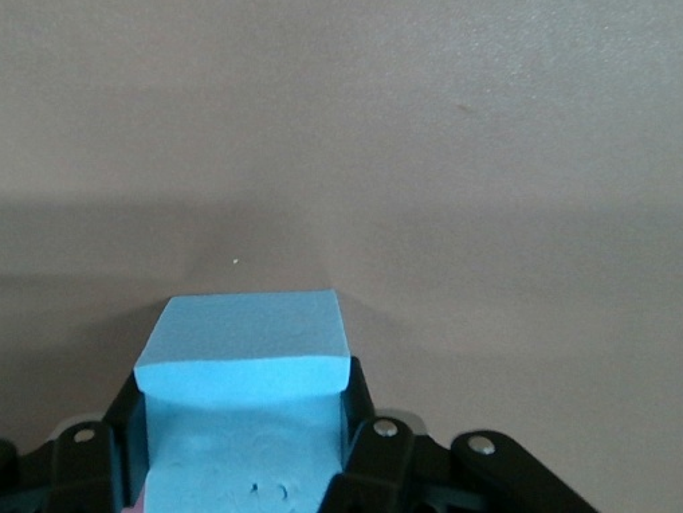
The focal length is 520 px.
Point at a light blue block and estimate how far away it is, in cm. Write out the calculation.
Position in the image: (242, 375)
Opposite edges: (146, 402), (340, 402)
Span in pixels = 340 - 146 = 194 px
Real span ≈ 4.9 cm
Depth = focal length · real span / span in pixels = 520 · 4.9 / 194 = 13.1 cm
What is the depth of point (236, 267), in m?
0.190
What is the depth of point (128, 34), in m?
0.182
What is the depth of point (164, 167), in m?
0.187
